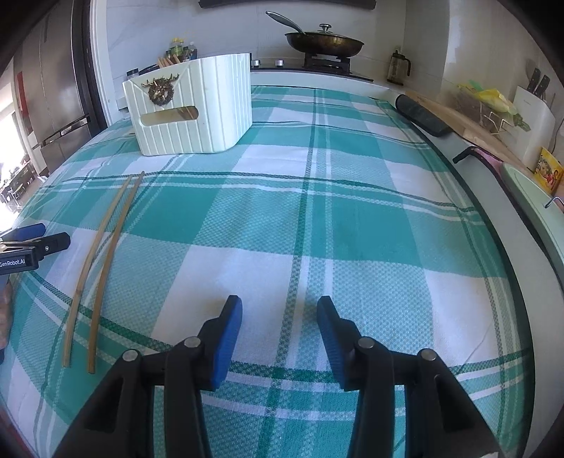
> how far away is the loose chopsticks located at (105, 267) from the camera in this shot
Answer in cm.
It's roughly 13.4 centimeters from the lens.
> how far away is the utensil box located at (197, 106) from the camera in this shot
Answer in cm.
It's roughly 19.7 centimeters from the lens.
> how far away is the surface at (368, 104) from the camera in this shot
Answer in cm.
It's roughly 45.5 centimeters from the lens.
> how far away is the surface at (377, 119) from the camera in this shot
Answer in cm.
It's roughly 36.9 centimeters from the lens.
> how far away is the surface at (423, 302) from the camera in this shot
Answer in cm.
It's roughly 12.1 centimeters from the lens.
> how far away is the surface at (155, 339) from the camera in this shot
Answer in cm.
It's roughly 10.6 centimeters from the lens.
